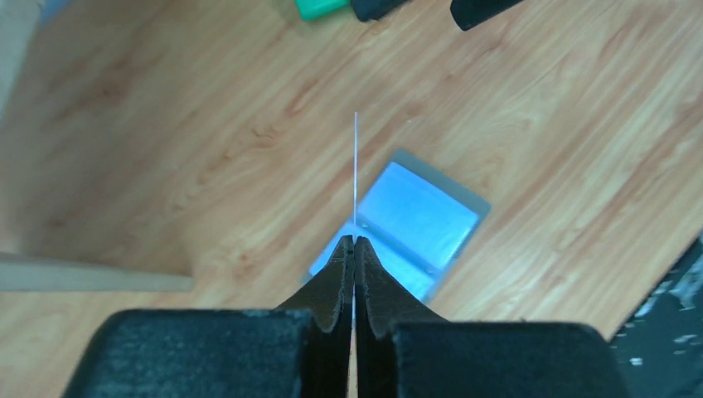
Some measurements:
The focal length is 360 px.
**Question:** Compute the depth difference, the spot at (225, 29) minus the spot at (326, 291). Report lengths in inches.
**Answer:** 12.9

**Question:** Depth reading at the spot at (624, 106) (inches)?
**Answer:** 13.3

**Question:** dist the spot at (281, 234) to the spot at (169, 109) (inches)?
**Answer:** 7.8

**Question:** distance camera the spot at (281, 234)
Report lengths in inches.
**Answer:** 13.7

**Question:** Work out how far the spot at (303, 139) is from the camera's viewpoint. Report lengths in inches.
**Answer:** 14.6

